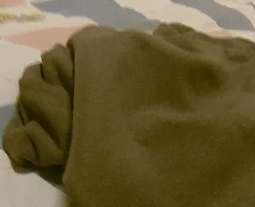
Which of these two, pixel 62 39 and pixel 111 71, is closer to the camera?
pixel 111 71

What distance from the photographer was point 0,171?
195 mm

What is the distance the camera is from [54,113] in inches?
8.03

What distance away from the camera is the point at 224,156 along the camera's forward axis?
198mm

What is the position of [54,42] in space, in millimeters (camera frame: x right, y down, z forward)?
(-85, -74, 334)

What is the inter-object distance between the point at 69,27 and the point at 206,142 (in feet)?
0.83

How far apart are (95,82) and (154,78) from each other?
6.0cm

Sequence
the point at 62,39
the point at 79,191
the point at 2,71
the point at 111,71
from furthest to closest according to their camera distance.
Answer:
1. the point at 62,39
2. the point at 2,71
3. the point at 111,71
4. the point at 79,191

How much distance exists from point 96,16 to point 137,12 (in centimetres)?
8.3

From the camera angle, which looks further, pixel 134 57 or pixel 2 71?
pixel 2 71

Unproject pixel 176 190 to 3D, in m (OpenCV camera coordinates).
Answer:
(0.031, 0.054, 0.176)

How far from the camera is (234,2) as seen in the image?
67.6 centimetres

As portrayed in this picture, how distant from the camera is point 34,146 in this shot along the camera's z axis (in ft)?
0.66

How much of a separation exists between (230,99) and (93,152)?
0.16m

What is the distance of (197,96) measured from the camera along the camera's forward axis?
9.75 inches

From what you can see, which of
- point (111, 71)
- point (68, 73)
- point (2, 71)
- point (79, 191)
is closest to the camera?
point (79, 191)

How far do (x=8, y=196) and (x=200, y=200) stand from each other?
13.1 cm

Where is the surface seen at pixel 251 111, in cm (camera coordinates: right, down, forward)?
(10.0, 0.4, 22.1)

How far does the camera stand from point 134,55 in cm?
22.1

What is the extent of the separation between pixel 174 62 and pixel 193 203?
11.6 centimetres

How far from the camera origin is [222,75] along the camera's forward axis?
0.925ft

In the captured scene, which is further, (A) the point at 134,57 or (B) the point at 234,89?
(B) the point at 234,89

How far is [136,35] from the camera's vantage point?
23.0cm
